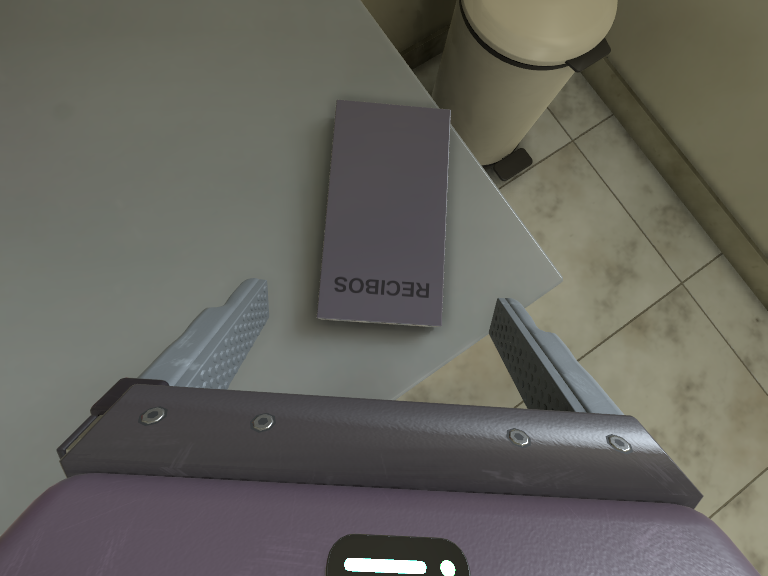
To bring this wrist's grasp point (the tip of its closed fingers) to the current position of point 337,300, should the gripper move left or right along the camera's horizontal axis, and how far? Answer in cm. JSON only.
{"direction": "left", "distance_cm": 2.6}

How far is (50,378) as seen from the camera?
0.681 feet

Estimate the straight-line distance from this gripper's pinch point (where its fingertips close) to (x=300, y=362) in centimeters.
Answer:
8.1

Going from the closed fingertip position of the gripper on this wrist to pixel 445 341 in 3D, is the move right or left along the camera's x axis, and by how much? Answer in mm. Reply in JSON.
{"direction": "right", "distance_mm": 40}

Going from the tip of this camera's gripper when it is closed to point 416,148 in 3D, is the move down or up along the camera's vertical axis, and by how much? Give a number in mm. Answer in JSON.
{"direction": "up", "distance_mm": 97}

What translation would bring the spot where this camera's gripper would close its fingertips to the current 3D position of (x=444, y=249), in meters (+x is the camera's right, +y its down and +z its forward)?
(0.038, -0.032, 0.048)

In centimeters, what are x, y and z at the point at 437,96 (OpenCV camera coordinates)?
(11.6, -41.3, 75.0)

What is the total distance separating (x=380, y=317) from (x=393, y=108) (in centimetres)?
13.4

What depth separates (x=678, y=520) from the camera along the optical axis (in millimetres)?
56

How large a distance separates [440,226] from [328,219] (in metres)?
0.069

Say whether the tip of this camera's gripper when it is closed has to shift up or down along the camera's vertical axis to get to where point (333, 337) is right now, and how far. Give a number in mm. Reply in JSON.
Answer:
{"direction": "down", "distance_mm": 22}

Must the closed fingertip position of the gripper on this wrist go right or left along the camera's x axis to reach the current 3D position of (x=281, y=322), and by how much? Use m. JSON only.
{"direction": "left", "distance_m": 0.063}

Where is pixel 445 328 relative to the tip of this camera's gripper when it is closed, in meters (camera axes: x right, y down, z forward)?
(0.040, 0.017, 0.059)

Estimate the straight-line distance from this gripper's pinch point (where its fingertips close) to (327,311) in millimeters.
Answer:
51

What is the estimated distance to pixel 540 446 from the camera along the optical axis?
68 mm

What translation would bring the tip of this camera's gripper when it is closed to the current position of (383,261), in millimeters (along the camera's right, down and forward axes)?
(1, -25, 45)

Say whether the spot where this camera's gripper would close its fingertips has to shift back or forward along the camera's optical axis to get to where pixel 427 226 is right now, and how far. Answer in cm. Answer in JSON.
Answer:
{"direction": "forward", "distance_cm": 4.9}

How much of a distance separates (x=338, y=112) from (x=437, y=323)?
0.146 m

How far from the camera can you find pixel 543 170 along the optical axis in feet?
2.918

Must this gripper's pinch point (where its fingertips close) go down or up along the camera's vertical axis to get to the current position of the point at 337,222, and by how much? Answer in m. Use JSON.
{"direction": "up", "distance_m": 0.049}
